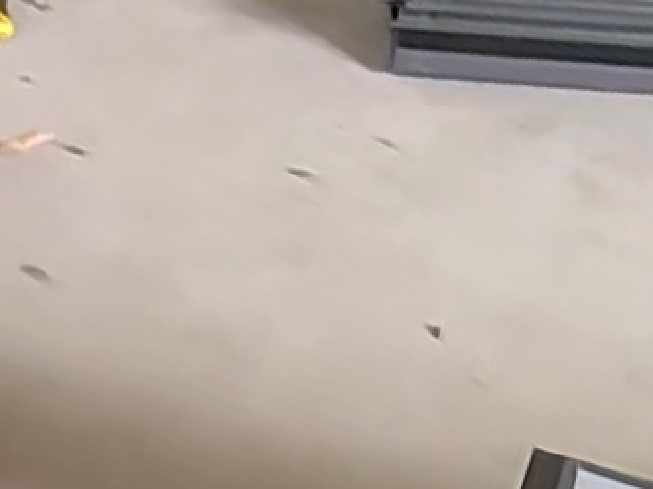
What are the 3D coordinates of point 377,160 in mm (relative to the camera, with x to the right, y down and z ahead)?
(36, -60, 892)

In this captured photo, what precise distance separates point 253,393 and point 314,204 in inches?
7.33

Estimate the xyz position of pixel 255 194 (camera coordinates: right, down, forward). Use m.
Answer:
(-0.048, -0.034, 0.857)

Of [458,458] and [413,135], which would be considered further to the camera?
[413,135]

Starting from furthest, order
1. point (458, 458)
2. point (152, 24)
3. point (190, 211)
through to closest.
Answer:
point (152, 24), point (190, 211), point (458, 458)

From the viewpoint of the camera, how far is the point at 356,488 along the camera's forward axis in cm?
63.5

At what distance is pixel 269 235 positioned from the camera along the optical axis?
82.8 centimetres

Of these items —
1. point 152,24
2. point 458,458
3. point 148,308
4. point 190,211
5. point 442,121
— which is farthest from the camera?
point 152,24

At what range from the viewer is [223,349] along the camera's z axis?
28.79 inches

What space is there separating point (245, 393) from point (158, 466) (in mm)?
77

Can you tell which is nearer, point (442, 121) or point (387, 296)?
point (387, 296)

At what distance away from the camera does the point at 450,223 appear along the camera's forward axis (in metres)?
0.843

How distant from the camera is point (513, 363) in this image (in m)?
0.730

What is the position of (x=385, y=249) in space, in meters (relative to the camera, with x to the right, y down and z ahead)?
(0.039, 0.003, 0.823)

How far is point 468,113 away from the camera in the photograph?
3.125 feet

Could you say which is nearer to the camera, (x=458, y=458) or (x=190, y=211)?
(x=458, y=458)

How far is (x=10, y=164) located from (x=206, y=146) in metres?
0.133

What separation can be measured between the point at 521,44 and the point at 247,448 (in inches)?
16.93

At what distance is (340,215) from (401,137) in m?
0.102

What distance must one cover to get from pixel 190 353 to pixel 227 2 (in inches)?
17.87

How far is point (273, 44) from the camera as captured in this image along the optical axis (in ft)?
3.375

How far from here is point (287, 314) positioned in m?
0.763

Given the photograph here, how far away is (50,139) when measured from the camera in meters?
0.886
